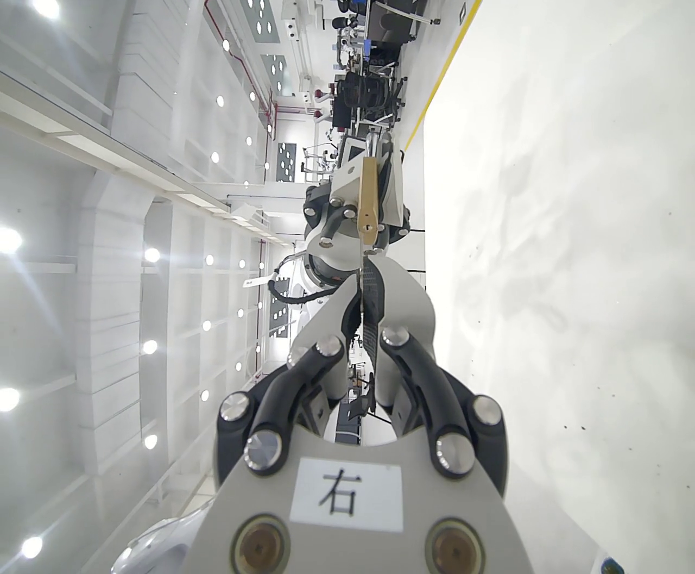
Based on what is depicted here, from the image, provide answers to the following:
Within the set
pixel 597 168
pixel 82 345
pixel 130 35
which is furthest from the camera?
pixel 130 35

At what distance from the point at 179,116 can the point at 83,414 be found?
4.347 m

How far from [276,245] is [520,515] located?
7030 mm

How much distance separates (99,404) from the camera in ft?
9.298

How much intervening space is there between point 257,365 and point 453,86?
7.269m

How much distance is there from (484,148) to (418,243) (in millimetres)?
2218

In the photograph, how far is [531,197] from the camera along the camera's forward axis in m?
0.260

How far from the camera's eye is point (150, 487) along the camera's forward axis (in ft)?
11.485

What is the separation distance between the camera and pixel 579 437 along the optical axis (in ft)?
0.648

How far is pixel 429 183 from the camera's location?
0.561 metres

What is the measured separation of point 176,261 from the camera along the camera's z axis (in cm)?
413.2

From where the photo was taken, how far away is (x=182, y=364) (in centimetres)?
427.2

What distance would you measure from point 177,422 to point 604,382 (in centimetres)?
557.2

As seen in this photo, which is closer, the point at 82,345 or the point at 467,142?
the point at 467,142

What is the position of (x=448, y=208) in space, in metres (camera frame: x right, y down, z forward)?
(0.178, -0.112, 0.466)

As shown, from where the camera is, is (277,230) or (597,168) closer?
(597,168)

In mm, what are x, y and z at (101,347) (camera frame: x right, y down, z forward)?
(-2999, 930, 2897)

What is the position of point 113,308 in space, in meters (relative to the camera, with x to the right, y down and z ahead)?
(-2.970, 0.474, 3.054)

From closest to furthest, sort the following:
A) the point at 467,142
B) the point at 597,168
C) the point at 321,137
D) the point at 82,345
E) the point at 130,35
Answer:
the point at 597,168
the point at 467,142
the point at 82,345
the point at 130,35
the point at 321,137

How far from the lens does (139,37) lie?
3141 millimetres

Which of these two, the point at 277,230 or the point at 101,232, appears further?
the point at 277,230

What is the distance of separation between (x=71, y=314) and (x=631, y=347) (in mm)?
4147

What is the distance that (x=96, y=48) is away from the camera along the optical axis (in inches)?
110.05
